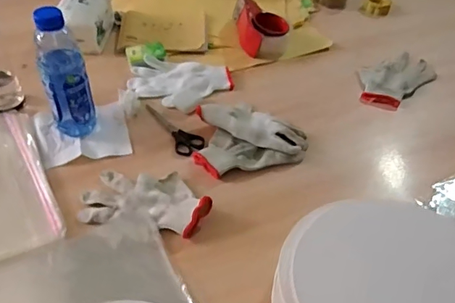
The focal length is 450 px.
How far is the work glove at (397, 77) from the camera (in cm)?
93.2
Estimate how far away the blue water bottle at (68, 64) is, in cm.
71.5
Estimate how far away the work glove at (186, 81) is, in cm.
87.0
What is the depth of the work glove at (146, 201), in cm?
66.7
